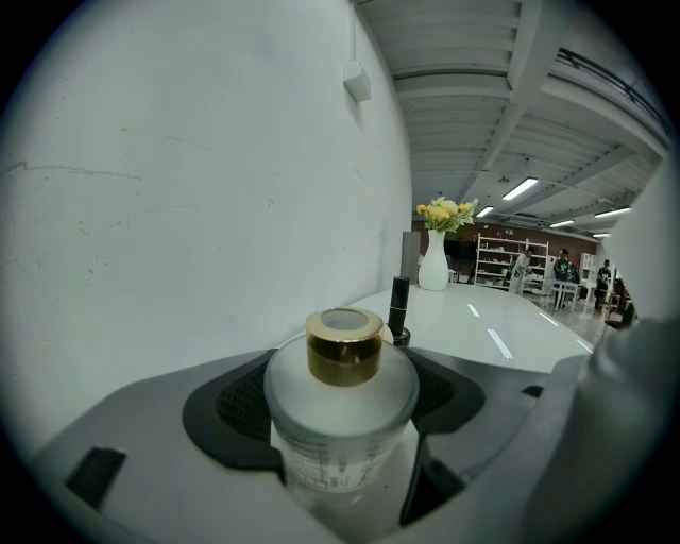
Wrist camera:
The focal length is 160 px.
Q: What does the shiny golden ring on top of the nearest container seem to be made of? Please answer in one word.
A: Metal
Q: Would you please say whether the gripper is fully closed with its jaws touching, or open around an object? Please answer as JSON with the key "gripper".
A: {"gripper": "open around an object"}
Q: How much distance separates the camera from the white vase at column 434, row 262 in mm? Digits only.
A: 487
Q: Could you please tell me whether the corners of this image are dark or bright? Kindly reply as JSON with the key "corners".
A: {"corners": "dark"}
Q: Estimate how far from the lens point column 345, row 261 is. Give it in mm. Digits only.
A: 348
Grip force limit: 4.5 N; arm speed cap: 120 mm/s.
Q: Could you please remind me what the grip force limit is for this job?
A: The grip force limit is 4.5 N.
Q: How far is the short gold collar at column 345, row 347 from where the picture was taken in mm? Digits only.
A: 57
